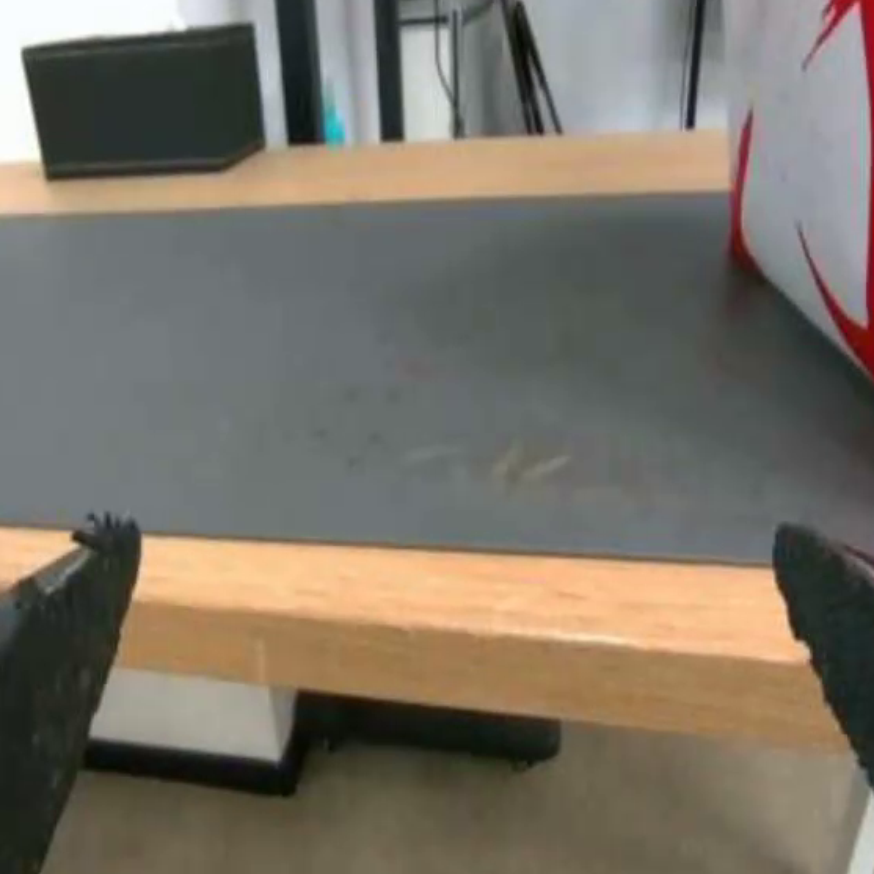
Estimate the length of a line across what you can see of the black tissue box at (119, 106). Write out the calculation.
Real size ≈ 22.5 cm
Endpoints: (34, 114), (259, 94)
Size in pixels = √((259 - 34)² + (114 - 94)²) = 226 px
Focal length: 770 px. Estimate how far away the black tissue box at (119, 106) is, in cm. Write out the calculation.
Distance from the camera = focal length × real size / size in pixels = 770 × 22.5 / 226 = 76.7 cm
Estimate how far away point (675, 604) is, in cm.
21.0
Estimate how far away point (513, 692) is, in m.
0.214
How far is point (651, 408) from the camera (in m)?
0.296
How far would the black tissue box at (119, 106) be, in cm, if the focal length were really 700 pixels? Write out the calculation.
Distance from the camera = focal length × real size / size in pixels = 700 × 22.5 / 226 = 69.7 cm
